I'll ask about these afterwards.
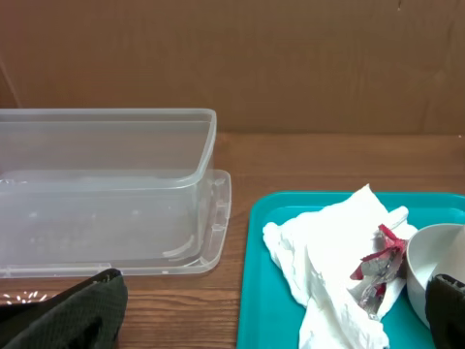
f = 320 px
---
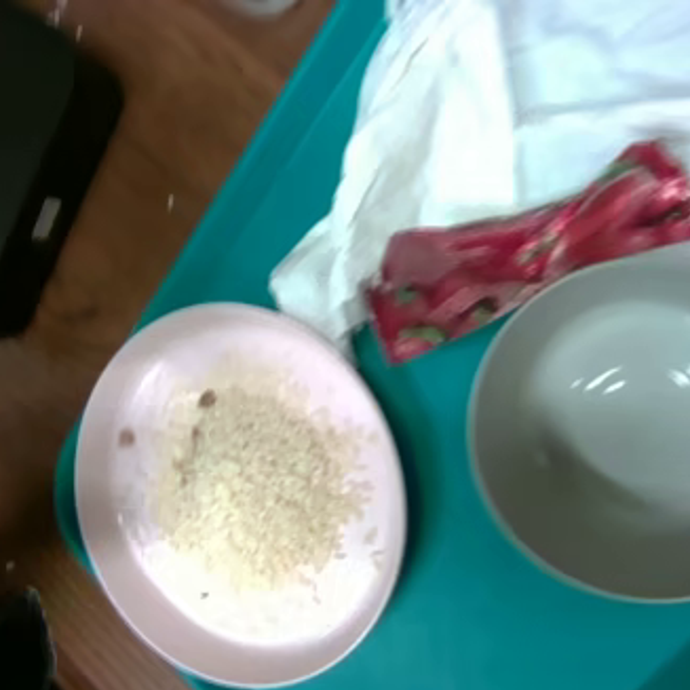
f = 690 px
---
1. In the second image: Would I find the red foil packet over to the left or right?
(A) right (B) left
A
